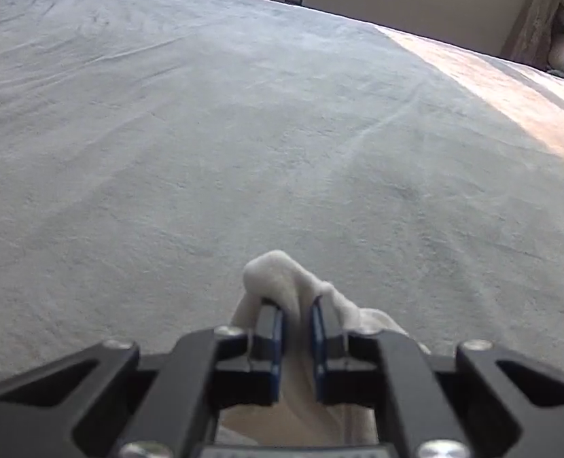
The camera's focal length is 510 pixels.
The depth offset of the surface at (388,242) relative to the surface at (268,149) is -10.8 cm.
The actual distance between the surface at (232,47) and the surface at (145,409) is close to 85.4 cm.
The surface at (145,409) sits 7.4 cm from the camera.
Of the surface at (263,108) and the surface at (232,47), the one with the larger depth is the surface at (232,47).
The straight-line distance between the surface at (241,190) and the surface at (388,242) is 14.3 cm.
